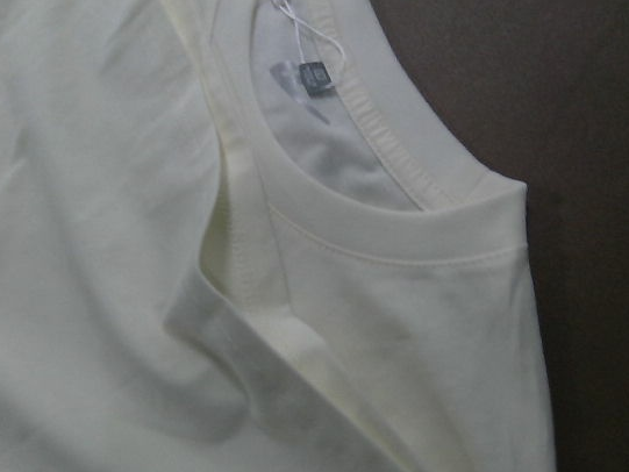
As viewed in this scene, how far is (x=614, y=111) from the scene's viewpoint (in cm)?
19.6

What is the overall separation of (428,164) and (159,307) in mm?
132

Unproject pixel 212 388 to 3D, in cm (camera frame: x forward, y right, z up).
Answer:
(22.7, -4.3, -6.5)

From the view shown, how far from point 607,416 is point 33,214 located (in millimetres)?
267

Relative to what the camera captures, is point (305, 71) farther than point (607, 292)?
Yes

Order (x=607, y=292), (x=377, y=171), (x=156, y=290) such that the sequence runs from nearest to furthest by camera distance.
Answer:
(x=607, y=292)
(x=377, y=171)
(x=156, y=290)

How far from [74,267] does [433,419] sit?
0.582ft

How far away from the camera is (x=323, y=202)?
8.83 inches

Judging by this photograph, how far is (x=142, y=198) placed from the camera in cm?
25.1

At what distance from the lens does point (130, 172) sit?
0.837 ft

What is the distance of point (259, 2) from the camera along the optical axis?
0.246 metres

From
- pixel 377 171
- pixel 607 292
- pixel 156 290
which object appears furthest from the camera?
pixel 156 290

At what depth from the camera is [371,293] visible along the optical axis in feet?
0.698

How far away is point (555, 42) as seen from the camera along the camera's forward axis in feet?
0.677

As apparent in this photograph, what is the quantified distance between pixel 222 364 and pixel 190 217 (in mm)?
67

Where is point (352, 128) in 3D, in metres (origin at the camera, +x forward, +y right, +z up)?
(0.224, 0.016, 0.045)

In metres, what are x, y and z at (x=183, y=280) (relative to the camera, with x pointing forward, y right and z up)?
(0.239, -0.059, -0.020)

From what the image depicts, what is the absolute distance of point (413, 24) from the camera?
223mm

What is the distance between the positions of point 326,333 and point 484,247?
0.070m

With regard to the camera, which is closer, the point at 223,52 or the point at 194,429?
the point at 194,429

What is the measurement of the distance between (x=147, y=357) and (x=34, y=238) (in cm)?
8.9

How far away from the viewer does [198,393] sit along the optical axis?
0.750ft

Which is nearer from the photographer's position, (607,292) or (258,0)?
(607,292)
